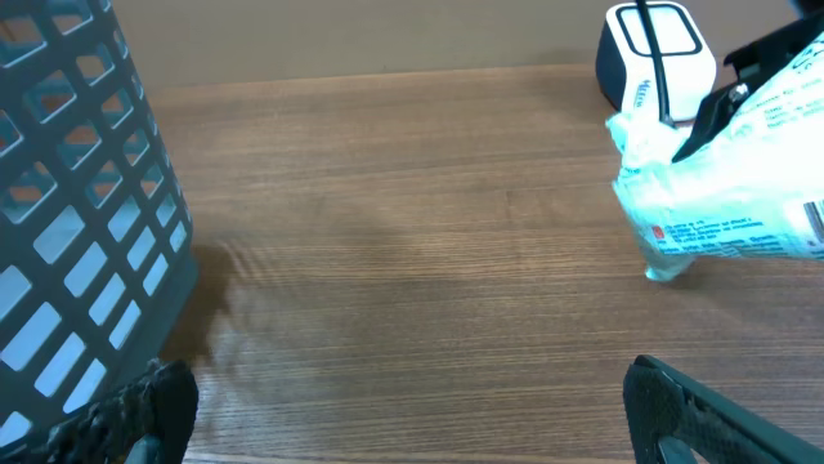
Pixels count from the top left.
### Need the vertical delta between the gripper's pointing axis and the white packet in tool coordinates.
up: 1.6 cm

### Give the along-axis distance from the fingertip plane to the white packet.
5.2 cm

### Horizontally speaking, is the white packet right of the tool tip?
yes

